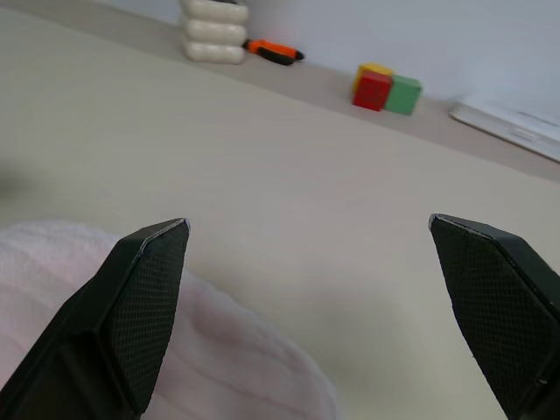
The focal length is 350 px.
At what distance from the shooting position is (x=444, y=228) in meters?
0.095

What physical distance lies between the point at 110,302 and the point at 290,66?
1.848 feet

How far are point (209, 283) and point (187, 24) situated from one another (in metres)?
0.433

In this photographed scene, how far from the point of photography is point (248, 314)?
0.158 m

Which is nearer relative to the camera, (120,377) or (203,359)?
(120,377)

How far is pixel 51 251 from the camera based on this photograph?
0.163m

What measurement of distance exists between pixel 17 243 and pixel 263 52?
501mm

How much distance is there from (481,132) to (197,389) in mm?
477

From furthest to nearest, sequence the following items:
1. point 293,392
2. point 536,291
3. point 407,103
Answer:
point 407,103 > point 293,392 > point 536,291

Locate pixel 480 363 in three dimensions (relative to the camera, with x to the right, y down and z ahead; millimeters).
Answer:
(45, 34, 75)

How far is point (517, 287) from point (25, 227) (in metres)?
0.205

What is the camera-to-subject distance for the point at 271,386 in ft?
0.438

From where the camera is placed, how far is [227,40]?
493mm

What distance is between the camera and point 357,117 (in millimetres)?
413

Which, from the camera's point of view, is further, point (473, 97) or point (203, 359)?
point (473, 97)

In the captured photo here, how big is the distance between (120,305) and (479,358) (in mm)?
76

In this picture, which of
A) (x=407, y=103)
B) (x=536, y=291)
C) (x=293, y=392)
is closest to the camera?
(x=536, y=291)

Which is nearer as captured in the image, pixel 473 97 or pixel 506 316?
pixel 506 316

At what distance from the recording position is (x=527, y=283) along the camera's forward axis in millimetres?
63

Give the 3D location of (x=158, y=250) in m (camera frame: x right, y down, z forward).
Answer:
(-0.027, 0.010, 0.080)

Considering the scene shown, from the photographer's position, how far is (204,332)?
0.479ft

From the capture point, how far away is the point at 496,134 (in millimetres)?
455

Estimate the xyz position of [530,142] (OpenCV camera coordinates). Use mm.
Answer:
(323, -85, 436)
